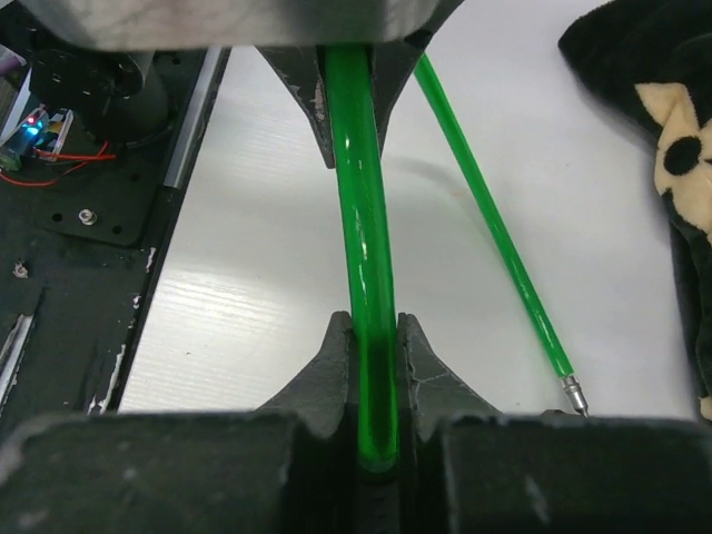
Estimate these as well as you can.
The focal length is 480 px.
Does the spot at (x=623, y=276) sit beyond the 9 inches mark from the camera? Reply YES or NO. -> YES
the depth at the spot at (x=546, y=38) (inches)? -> 16.8 inches
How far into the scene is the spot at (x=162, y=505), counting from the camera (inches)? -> 1.2 inches
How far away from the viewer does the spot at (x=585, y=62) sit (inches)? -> 15.7 inches
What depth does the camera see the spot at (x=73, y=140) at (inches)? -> 13.9 inches
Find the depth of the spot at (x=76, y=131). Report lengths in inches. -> 14.0 inches
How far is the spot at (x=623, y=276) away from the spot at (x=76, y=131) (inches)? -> 16.9 inches
